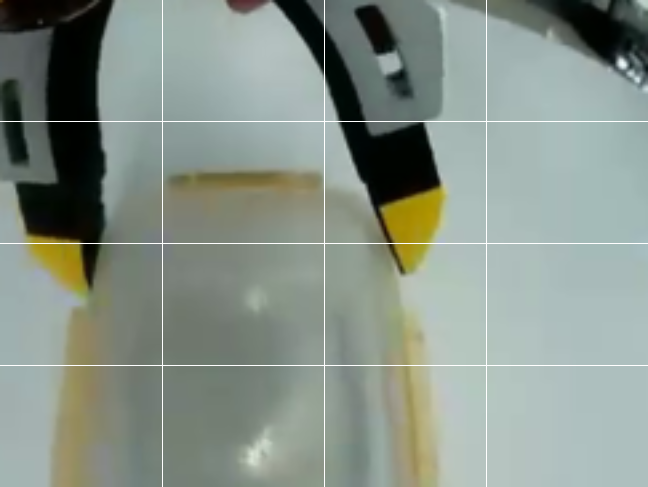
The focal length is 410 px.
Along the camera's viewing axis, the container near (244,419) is 14.0 centimetres out.
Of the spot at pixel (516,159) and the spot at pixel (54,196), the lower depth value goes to the spot at pixel (54,196).
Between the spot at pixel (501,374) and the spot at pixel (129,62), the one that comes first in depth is the spot at pixel (501,374).
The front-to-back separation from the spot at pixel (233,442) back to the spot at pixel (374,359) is 2.9 centimetres.
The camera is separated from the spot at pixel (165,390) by 14.0 centimetres.
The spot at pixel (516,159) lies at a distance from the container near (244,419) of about 31.1 centimetres.
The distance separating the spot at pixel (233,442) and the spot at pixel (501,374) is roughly 15.6 centimetres.
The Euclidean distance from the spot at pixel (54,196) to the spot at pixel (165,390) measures 8.6 centimetres.
